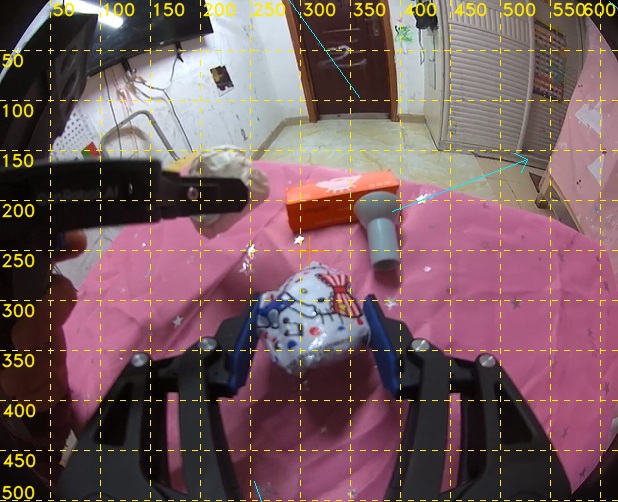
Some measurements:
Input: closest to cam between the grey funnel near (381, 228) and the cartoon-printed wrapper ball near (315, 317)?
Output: The cartoon-printed wrapper ball sits closer.
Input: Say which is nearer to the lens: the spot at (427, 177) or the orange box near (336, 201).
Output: The orange box near (336, 201) is the nearer one.
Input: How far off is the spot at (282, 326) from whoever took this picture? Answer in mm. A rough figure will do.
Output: Somewhere near 95 millimetres.
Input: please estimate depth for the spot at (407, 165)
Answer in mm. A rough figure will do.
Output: 1504 millimetres from the camera.
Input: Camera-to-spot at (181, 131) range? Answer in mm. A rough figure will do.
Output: 1064 millimetres.
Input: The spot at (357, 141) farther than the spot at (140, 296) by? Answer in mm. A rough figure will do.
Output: My estimate is 1653 millimetres.
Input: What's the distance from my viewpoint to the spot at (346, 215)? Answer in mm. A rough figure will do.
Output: Its depth is about 182 millimetres.
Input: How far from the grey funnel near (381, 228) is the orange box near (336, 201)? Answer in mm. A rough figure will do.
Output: The distance is about 44 millimetres.
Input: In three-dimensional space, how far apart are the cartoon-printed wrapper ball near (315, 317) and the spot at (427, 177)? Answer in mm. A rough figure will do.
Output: 1560 millimetres or so.
